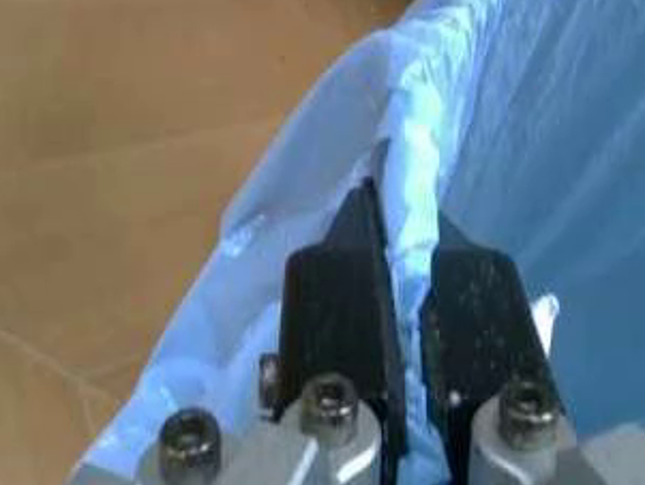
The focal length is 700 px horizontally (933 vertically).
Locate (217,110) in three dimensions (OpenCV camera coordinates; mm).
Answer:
(-99, -94, 652)

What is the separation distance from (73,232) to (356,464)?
0.50 meters

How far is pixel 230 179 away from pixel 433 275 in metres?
0.53

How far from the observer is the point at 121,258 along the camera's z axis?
21.76 inches

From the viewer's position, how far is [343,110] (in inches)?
5.91

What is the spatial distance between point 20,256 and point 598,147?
17.23 inches

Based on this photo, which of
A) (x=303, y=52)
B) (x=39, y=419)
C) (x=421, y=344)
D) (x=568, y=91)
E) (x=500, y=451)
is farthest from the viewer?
(x=303, y=52)

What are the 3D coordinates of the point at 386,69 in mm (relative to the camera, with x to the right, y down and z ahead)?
(13, -26, 136)

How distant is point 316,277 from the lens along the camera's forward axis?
10.8 cm

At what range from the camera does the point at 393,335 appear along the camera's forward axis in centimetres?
10.2

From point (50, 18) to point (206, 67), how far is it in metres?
0.14

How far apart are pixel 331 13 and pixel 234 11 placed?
0.12 metres

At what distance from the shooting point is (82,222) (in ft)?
1.81

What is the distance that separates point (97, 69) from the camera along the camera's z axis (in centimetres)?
61.6

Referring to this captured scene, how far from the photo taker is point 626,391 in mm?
257

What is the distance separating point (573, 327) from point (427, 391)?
0.559 feet

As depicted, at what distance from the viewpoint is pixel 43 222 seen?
538mm

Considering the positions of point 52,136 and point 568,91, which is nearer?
point 568,91

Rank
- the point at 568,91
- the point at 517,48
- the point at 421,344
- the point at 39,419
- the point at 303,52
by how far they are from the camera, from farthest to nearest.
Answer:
the point at 303,52 > the point at 39,419 > the point at 568,91 > the point at 517,48 > the point at 421,344

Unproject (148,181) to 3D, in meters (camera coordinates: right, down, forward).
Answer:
(-0.148, -0.040, 0.591)

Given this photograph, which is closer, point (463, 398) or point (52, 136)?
point (463, 398)

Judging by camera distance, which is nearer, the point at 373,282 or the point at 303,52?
the point at 373,282

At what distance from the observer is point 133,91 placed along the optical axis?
622mm
